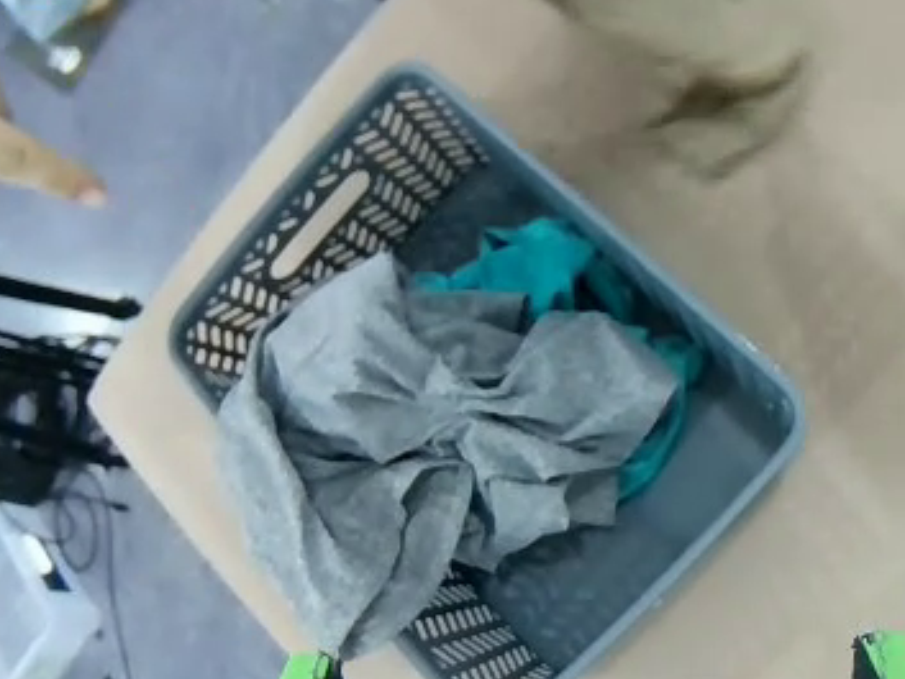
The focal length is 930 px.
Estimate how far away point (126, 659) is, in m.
1.662
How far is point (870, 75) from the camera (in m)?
0.548
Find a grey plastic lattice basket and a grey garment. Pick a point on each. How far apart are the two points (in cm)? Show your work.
Grey plastic lattice basket: at (414, 175), depth ≈ 57.4 cm
Grey garment: at (408, 431), depth ≈ 45.3 cm
Difference in the image plane ≈ 15.3 cm
Depth difference = 57.4 - 45.3 = 12.1 cm
Distance = √(difference in the image plane² + depth difference²) = √(15.3² + 12.1²) = 19.5 cm
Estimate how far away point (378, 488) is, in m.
0.458
